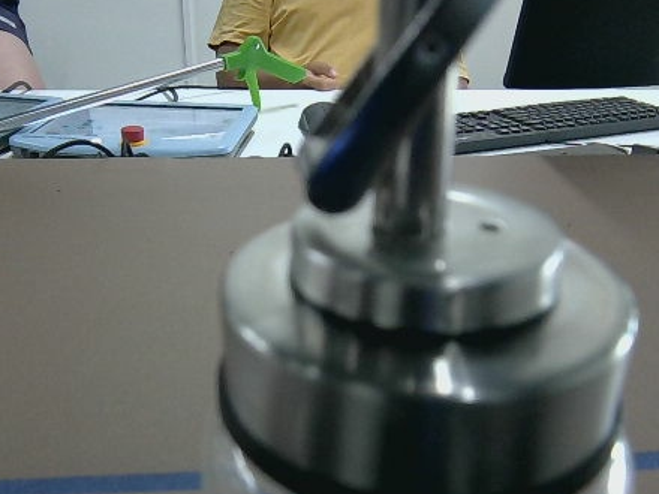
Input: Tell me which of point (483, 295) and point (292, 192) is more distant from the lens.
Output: point (292, 192)
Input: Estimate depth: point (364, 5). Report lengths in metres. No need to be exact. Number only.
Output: 1.50
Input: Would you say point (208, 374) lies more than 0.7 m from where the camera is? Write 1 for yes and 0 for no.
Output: 0
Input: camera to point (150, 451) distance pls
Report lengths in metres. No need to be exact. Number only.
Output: 0.29
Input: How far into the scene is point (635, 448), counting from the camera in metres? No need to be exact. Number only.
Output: 0.30
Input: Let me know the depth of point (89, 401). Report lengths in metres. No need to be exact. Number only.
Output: 0.32
